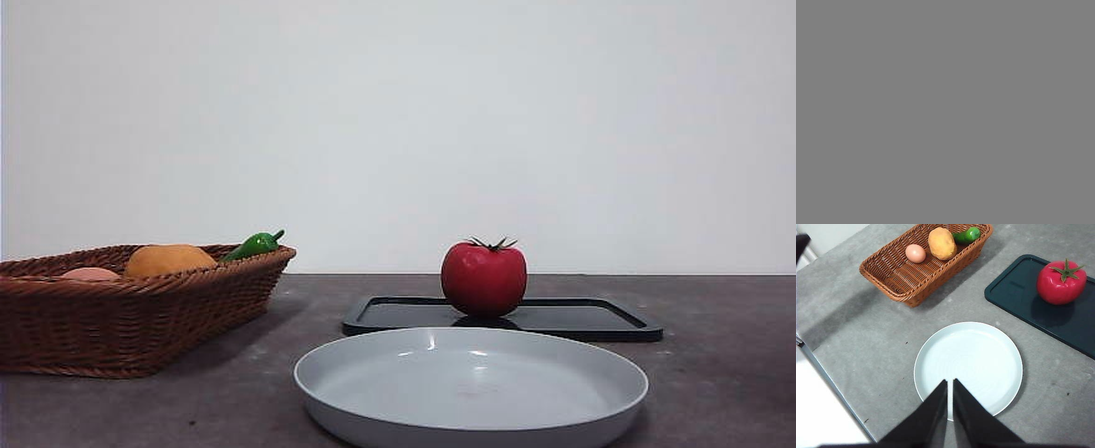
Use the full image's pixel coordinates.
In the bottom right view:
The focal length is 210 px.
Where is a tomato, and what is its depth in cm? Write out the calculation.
Position in the image: (1061, 282)
Edges: (1062, 261), (1062, 304)
Size in the image = 304 - 261 = 43 px
True size ≈ 7.6 cm
Distance from the camera = focal length × true size / size in the image = 210 × 7.6 / 43 = 37.1 cm
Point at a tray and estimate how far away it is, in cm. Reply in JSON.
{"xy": [1029, 299], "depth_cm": 42.9}
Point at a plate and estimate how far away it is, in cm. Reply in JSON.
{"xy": [968, 366], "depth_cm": 37.6}
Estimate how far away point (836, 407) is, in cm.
38.9
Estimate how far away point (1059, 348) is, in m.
0.365
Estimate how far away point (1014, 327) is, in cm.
40.4
